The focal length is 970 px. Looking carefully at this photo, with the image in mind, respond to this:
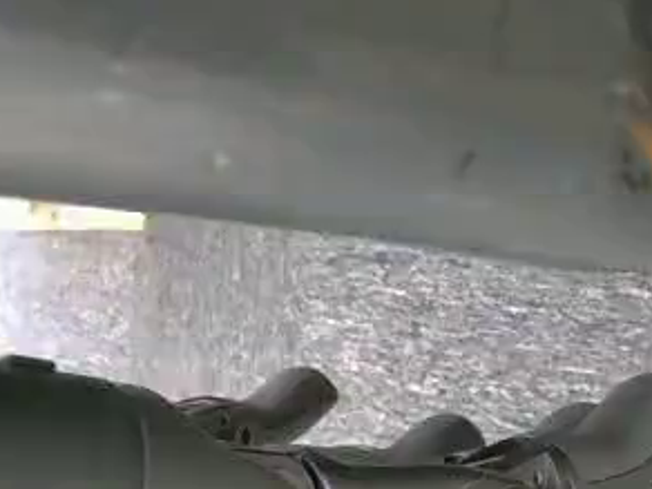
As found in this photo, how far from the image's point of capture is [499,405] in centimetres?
98.2

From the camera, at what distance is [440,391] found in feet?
3.456

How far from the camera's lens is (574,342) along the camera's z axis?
0.906 m

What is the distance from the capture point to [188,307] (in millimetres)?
1512
